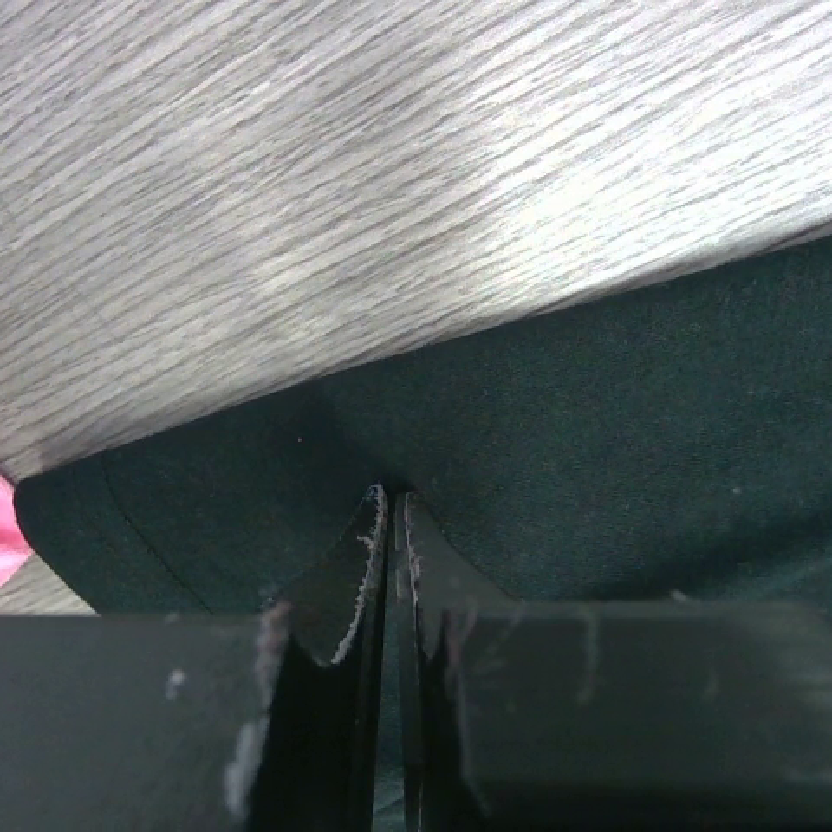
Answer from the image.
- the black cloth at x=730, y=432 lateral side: right
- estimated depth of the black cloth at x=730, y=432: 14 centimeters
